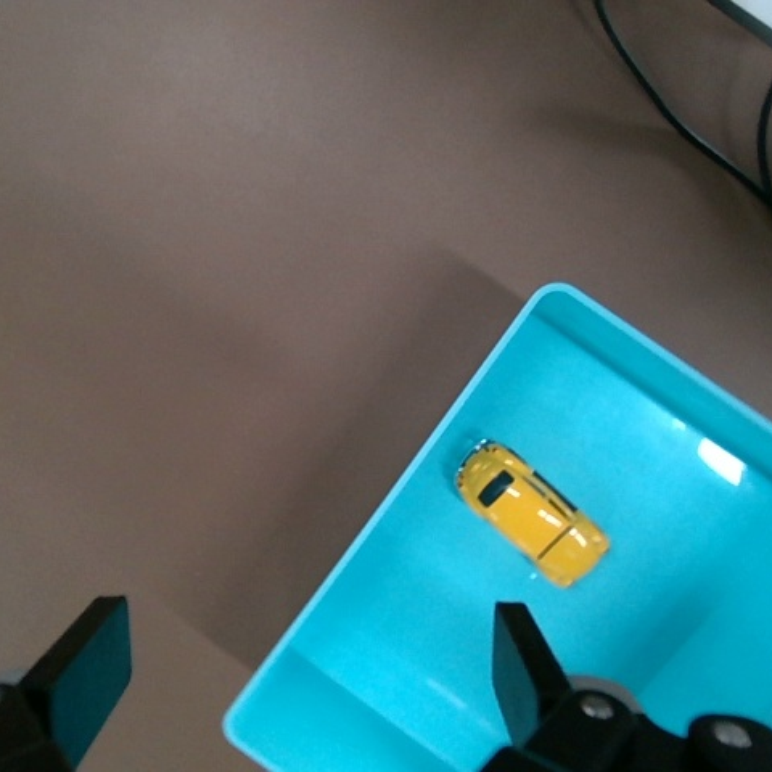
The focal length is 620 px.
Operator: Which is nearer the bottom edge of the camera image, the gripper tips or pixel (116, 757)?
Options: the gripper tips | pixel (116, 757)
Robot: pixel (116, 757)
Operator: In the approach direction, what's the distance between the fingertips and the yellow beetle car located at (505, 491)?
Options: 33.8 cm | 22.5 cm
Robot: 22.5 cm
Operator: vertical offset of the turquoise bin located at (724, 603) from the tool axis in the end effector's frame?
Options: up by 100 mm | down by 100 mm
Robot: down by 100 mm
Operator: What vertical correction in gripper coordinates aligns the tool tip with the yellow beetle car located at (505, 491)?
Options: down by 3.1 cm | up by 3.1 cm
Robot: down by 3.1 cm
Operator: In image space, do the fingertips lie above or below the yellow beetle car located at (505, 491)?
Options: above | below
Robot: below
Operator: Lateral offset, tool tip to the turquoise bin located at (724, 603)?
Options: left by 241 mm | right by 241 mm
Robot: right by 241 mm
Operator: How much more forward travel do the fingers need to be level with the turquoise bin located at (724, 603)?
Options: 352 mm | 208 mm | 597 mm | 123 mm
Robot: 208 mm
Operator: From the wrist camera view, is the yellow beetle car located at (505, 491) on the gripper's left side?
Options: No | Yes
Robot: No
